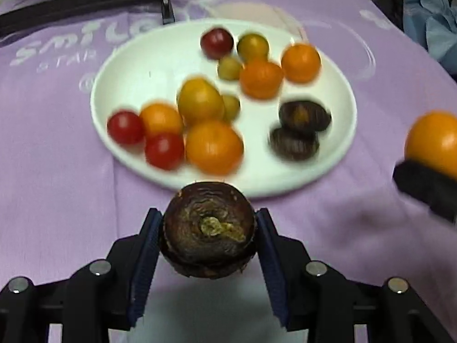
Comparing the white plate at (149,68) and the dark round fruit at (208,229), the smaller distance from the camera belongs to the dark round fruit.
The span of the dark round fruit at (208,229) from edge to edge is 3.7 cm.
